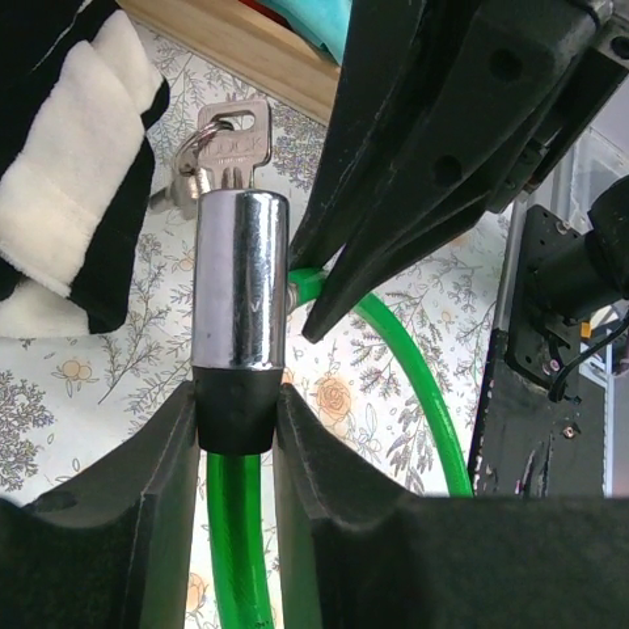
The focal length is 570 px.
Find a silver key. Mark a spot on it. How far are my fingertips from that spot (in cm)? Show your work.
Where the fingertips would meet: pixel (238, 391), depth ≈ 14.9 cm
Silver key: pixel (233, 153), depth ≈ 13.3 cm
Ahead = object depth − fingertip depth = 13.3 − 14.9 = -1.6 cm
Right of the fingertips ≈ -0.1 cm
Down from the fingertips ≈ -5.8 cm
Distance = √(ahead² + right² + down²) = √((-1.6)² + (-0.1)² + (-5.8)²) = 6.0 cm
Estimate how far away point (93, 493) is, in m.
0.076
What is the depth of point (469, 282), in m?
0.486
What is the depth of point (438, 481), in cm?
38.8
